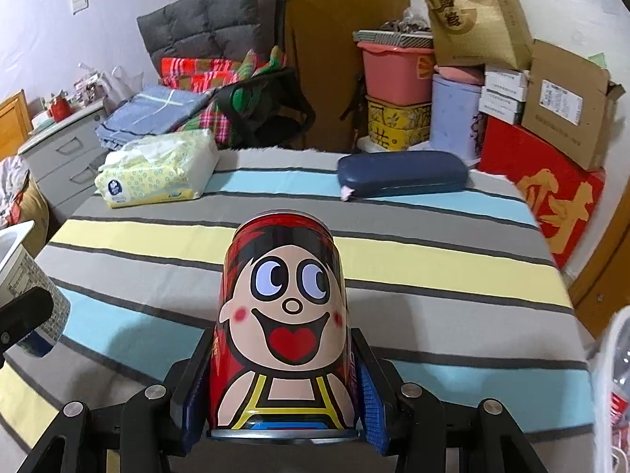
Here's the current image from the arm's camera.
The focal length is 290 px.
Question: Find the distance between the dark blue case at (380, 174) and the camera. Use inches.
Answer: 10.1 inches or so.

Question: Does the red can at (281, 362) measure less than 4 inches from side to side? Reply YES or NO.
Answer: YES.

Question: For the log: distance between the red can at (281, 362) and the dark blue case at (380, 174)? Use inches.
Answer: approx 9.3 inches

